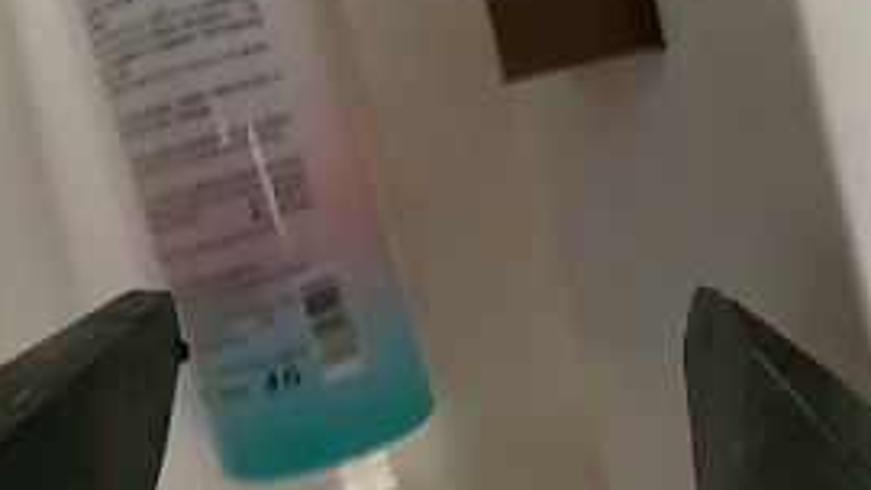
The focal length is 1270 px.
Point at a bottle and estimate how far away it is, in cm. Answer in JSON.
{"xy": [224, 159], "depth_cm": 23.8}
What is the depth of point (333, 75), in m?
0.255
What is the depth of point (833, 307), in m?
0.146
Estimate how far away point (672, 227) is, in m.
0.181
